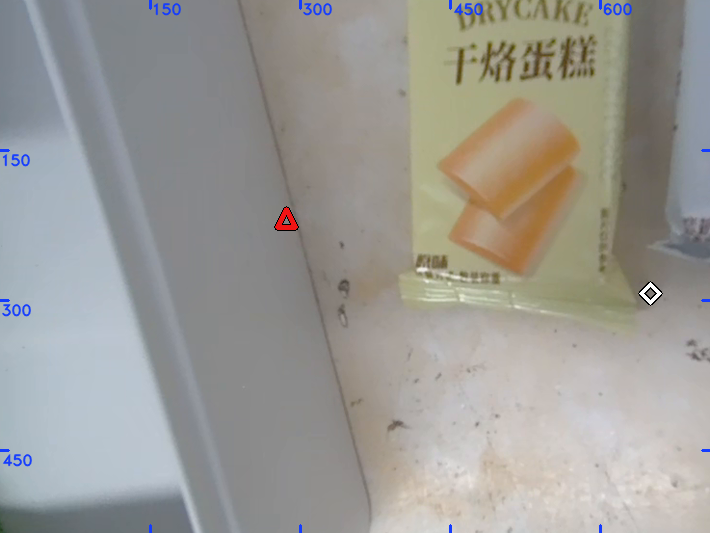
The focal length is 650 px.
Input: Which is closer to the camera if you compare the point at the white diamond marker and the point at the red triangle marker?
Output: The point at the white diamond marker
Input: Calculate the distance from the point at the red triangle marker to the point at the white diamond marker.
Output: 3.5 inches
